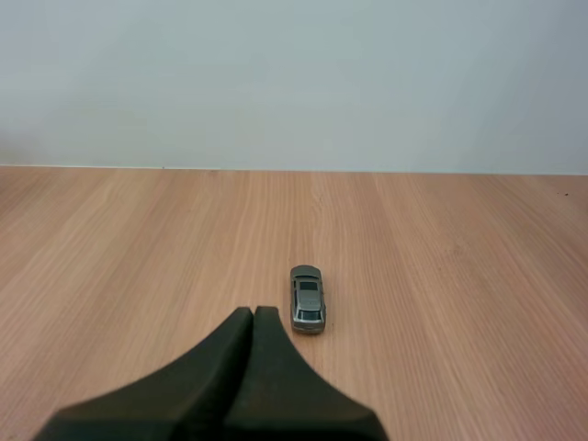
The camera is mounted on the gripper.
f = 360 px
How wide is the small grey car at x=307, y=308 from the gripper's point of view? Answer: Close to 2.4 centimeters.
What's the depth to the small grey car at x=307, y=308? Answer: 26.3 centimeters, roughly.
